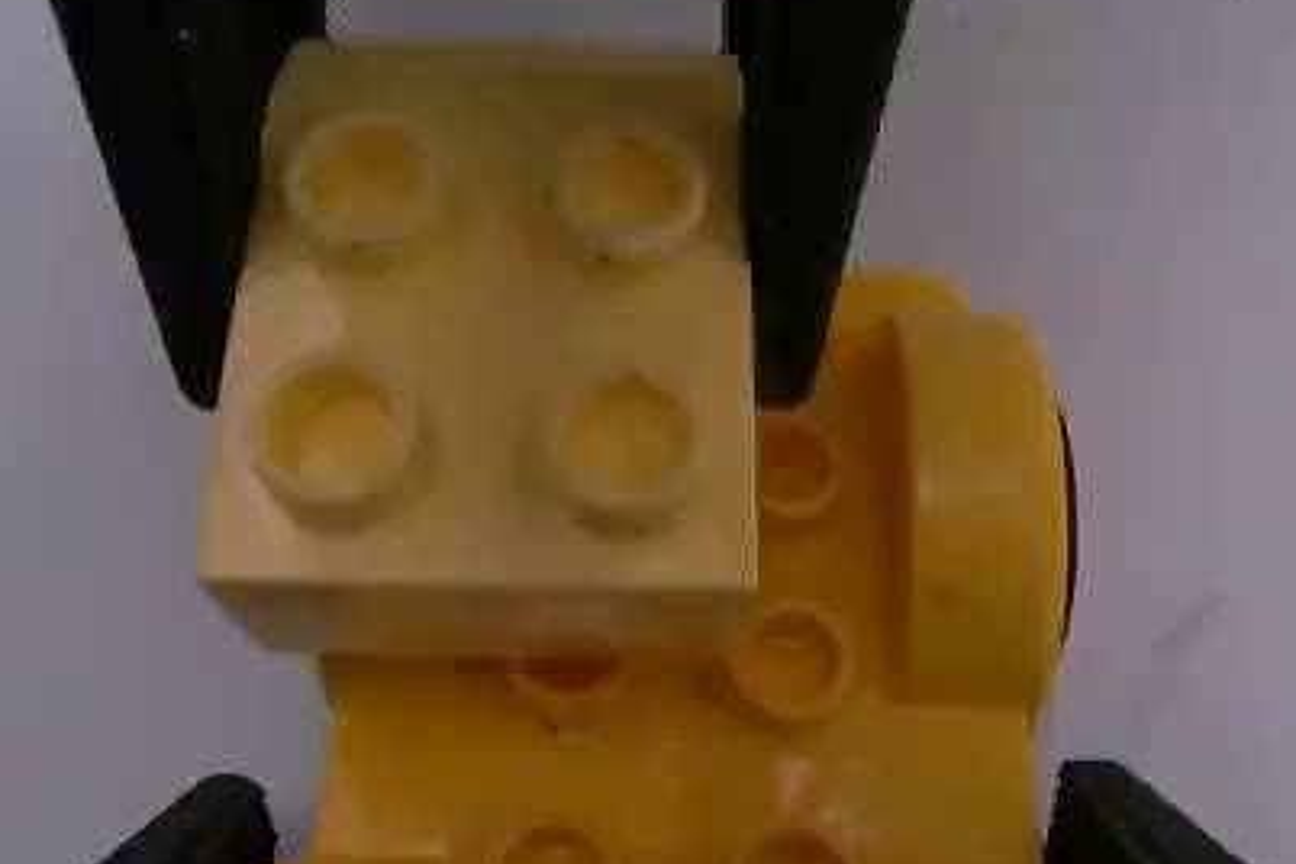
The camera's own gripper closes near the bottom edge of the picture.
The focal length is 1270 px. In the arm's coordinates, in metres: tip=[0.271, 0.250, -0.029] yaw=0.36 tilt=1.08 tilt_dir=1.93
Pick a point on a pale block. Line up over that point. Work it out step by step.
Pale block: at (488, 346)
Where the gripper would land: (674, 842)
Error right in the picture ≈ -0.011 m
Error up in the picture ≈ 0.019 m
Picture right, in the arm's axes = (cos(yaw), sin(yaw)) = (cos(0.36), sin(0.36)) = (0.936, 0.352)
Picture up, in the arm's axes = (-sin(yaw), cos(yaw)) = (-0.352, 0.936)
Move = error right × picture right + error up × picture up = -0.011 × (0.936, 0.352) + 0.019 × (-0.352, 0.936) = (-0.017, 0.014) m
Goal = tip + move = (0.271, 0.250) + (-0.017, 0.014) = (0.254, 0.264) m
Distance to move = √((-0.017)² + 0.014²) = 0.022 m
Lined up before the move (within 0.02 m)? 0.022 ≥ 0.02, so no
